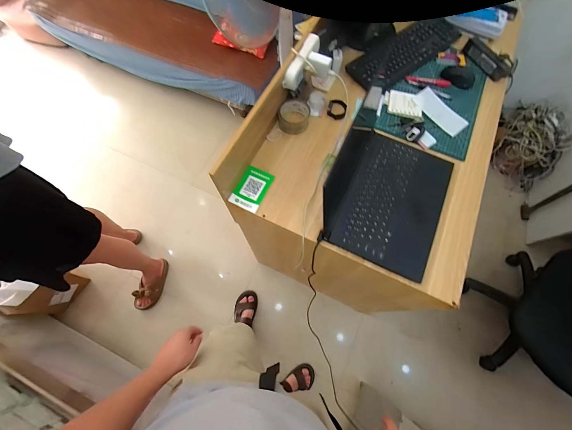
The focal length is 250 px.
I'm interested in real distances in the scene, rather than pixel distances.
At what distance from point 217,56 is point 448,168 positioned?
54.73 inches

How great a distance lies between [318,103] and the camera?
76.2 cm

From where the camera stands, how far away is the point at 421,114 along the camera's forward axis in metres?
0.747

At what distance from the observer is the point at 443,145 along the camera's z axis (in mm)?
725

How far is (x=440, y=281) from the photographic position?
1.934 ft

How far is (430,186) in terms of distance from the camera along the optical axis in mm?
664

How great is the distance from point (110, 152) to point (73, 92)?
0.380 m

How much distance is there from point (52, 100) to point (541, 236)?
8.751 ft

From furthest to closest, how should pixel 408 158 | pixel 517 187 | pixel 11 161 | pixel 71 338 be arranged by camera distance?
pixel 517 187, pixel 71 338, pixel 408 158, pixel 11 161

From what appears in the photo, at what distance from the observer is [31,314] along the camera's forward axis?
111.2cm

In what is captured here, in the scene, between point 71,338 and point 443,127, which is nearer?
point 443,127

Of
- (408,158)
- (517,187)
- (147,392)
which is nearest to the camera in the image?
(147,392)

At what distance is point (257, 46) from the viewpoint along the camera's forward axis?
1.394m

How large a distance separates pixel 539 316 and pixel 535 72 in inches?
49.83

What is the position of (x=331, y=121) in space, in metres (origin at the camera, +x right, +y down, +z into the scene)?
(0.134, -0.274, 0.745)

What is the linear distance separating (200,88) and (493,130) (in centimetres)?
146.7

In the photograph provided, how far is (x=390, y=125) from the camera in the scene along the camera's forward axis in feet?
2.456

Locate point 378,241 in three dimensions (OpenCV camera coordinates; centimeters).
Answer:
(22.1, 6.3, 60.8)

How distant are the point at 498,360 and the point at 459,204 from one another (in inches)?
39.47

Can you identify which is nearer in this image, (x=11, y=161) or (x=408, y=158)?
(x=11, y=161)

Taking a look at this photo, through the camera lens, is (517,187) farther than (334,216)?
Yes

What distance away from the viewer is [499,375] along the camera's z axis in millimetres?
1159

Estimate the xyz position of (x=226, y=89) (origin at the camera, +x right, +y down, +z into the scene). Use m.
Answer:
(-0.339, -0.720, 1.457)
